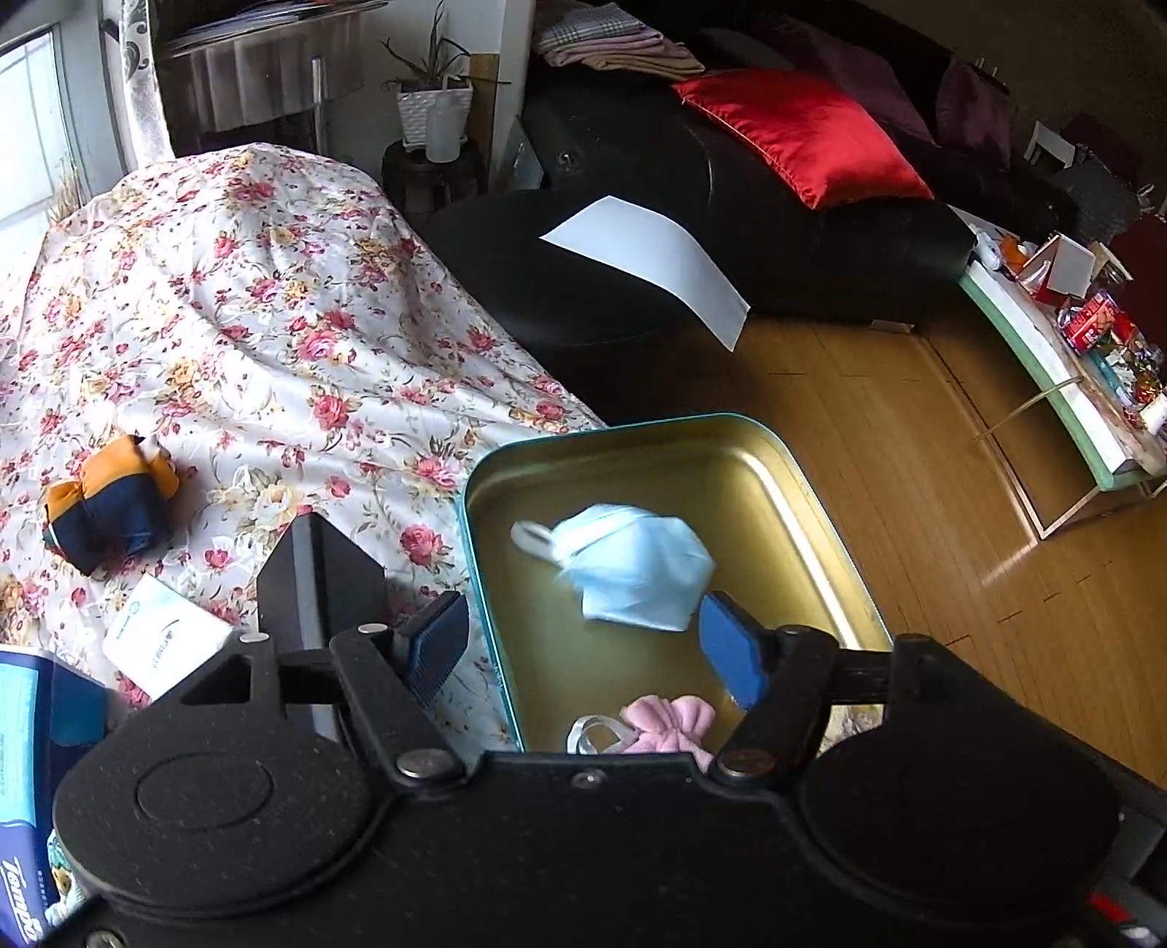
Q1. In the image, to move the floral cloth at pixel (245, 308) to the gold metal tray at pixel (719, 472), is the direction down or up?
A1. down

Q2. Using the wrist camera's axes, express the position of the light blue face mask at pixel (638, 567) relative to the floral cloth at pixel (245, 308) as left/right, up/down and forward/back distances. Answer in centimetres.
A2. 27.1cm right, 16.2cm down, 9.1cm back

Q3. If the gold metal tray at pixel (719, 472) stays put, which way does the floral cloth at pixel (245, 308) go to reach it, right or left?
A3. right

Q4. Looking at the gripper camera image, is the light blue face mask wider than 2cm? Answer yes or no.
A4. yes

